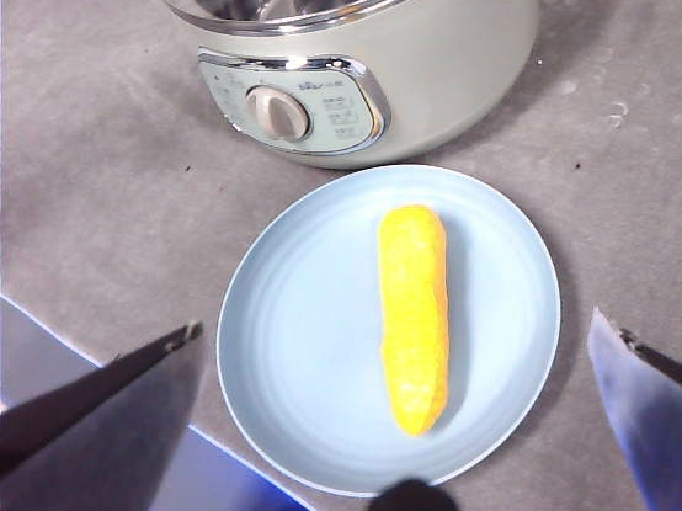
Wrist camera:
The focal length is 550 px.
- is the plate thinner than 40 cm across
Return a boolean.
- true
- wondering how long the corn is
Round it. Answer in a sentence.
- The longest visible dimension of the corn is 13 cm.
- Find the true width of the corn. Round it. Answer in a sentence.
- The corn is approximately 3 cm in width.
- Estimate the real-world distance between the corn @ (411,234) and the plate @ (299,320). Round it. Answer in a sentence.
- The 3D distance between the corn @ (411,234) and the plate @ (299,320) comes to 9 cm.
